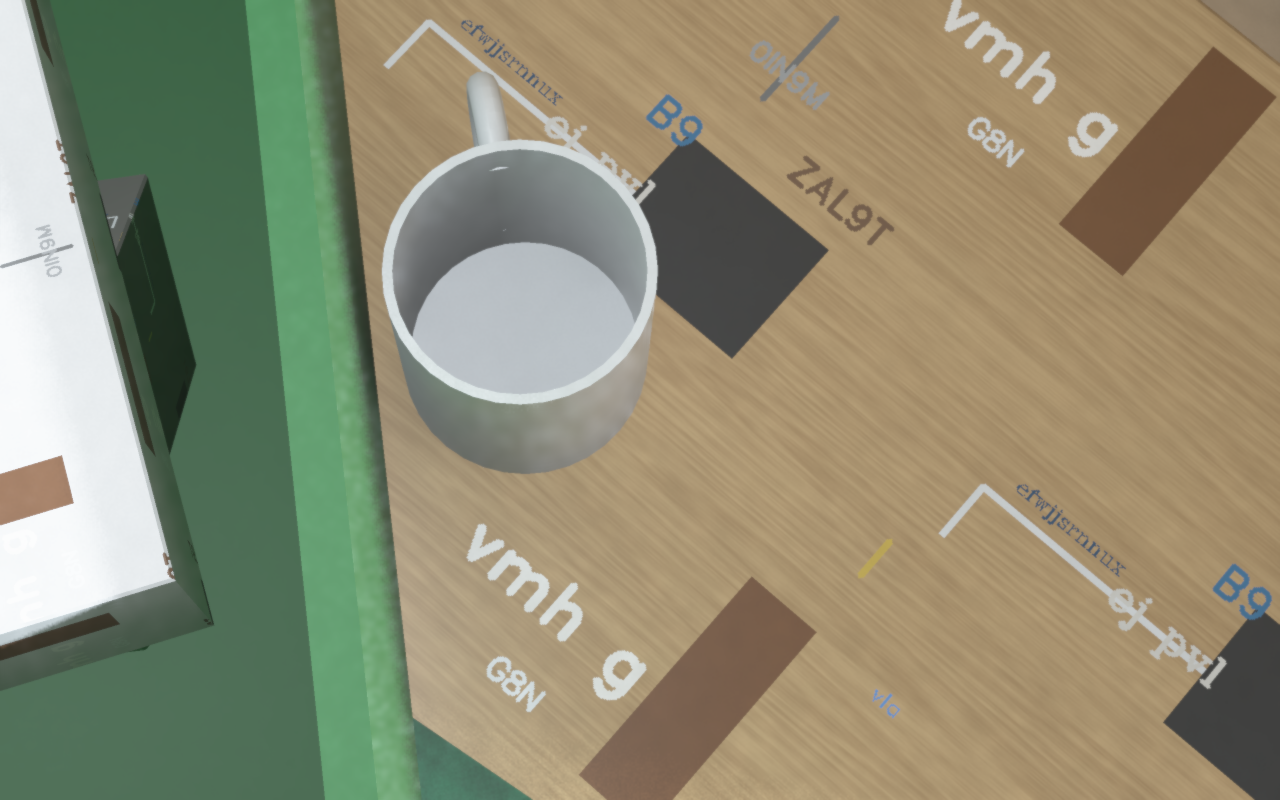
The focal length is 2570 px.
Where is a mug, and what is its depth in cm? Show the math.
Position in the image: (520, 297)
Endpoints: (393, 221), (647, 357)
Size in pixels = sqrt((647 - 393)^2 + (357 - 221)^2) = 288 px
Actual size: about 8.7 cm
Distance = focal length * actual size / size in pixels = 2570 * 8.7 / 288 = 77.6 cm
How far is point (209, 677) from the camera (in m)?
0.821
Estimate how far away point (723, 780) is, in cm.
82.2
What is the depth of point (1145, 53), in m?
0.884
